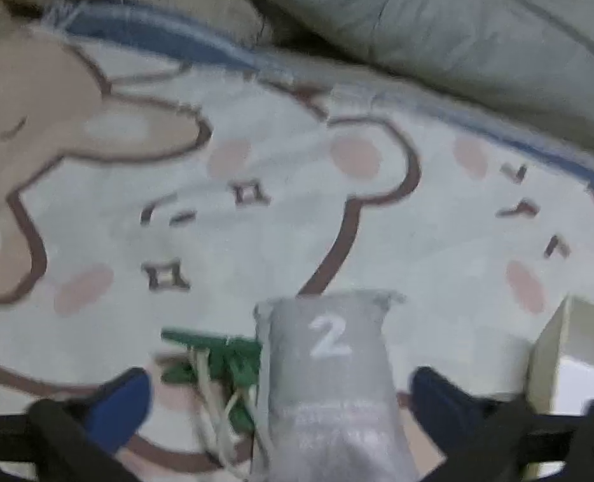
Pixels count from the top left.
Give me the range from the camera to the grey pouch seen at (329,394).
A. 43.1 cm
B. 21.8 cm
B
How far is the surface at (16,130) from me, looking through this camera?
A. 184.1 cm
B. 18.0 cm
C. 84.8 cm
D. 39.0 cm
D
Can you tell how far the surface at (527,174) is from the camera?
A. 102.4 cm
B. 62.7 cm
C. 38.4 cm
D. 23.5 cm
C
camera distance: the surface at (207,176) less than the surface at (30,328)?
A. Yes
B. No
B
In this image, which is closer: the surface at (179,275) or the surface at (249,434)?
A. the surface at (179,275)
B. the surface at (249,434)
B
